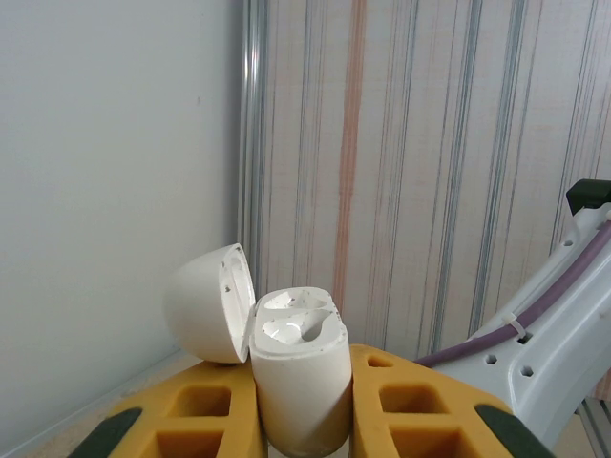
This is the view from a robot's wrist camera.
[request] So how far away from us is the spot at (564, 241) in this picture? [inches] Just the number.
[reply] 10.0
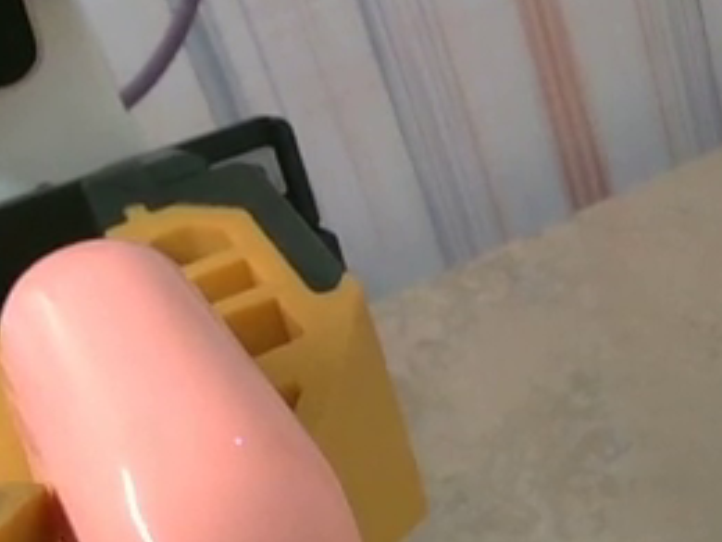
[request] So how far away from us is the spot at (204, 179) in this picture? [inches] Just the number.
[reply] 6.7
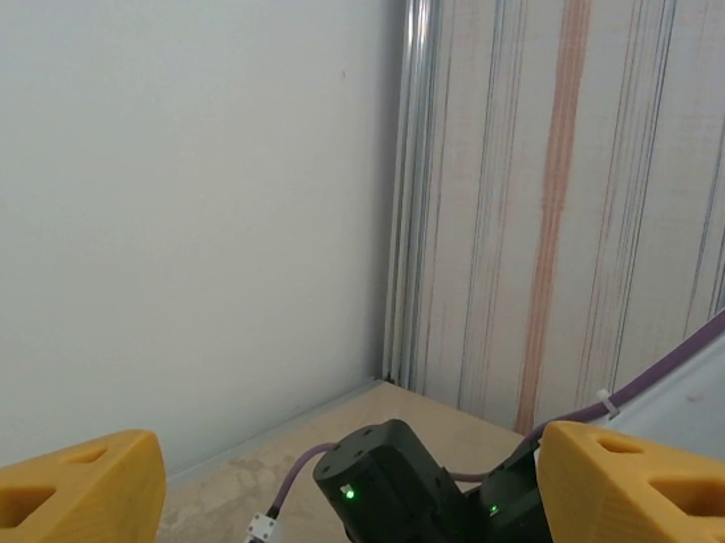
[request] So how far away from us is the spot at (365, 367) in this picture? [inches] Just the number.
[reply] 41.2
